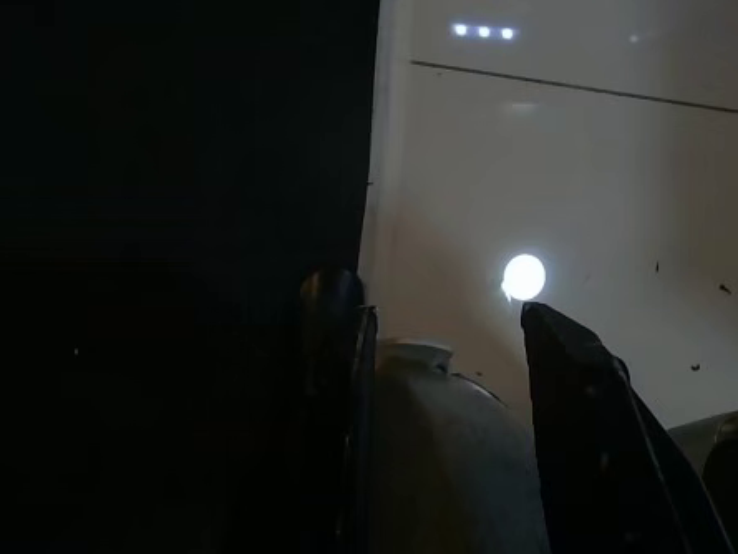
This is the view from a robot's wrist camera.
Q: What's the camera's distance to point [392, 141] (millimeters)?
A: 694 mm
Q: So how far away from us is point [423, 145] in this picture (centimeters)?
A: 69.9 cm
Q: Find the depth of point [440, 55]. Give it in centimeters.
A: 69.1 cm
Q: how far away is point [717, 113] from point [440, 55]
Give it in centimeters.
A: 33.8 cm
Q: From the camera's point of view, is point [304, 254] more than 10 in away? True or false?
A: True
